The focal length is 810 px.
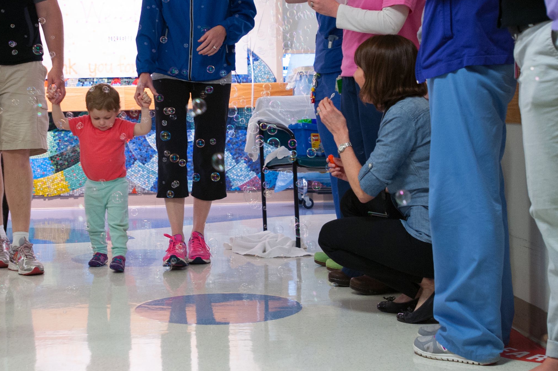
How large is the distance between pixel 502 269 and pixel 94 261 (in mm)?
2005

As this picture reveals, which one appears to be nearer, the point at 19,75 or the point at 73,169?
the point at 19,75

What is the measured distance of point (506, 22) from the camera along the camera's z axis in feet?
5.88

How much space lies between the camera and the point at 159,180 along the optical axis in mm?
3640

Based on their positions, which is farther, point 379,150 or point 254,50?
point 254,50

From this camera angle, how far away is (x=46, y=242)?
14.6 ft

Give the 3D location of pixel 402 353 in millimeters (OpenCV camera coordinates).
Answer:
(333, 456, 2308)

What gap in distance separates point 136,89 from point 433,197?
1773mm

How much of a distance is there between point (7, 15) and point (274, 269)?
1615mm

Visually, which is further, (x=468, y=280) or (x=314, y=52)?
(x=314, y=52)

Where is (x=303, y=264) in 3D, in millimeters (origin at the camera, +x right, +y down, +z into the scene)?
(104, 360, 3765)

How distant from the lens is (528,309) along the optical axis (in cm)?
251

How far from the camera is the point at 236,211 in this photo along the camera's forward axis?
5.93 meters

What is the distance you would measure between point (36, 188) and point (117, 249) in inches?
131

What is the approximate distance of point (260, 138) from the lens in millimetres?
4187

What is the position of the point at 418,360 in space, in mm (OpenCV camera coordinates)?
(363, 461, 2235)

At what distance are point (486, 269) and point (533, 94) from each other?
0.59 metres

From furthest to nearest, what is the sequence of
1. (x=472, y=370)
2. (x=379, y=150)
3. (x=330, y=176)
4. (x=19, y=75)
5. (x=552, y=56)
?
(x=330, y=176)
(x=19, y=75)
(x=379, y=150)
(x=472, y=370)
(x=552, y=56)

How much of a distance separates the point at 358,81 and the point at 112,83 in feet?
14.4

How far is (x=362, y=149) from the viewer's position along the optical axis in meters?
3.16

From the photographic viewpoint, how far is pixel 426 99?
282 centimetres

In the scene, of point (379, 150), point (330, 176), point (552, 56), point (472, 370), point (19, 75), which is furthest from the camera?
point (330, 176)

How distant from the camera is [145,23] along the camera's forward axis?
3580mm
